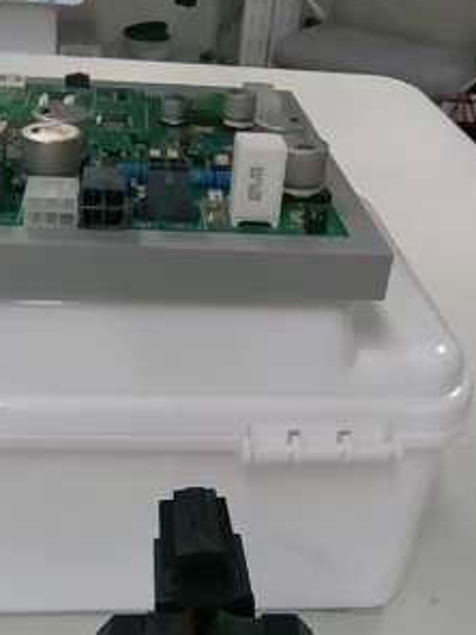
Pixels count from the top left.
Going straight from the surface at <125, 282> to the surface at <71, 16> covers 103.9 inches.
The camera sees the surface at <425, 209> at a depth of 26.0 inches.
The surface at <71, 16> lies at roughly 103.6 inches from the camera.
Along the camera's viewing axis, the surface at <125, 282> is 8.8 inches out.
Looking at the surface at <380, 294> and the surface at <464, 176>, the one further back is the surface at <464, 176>.
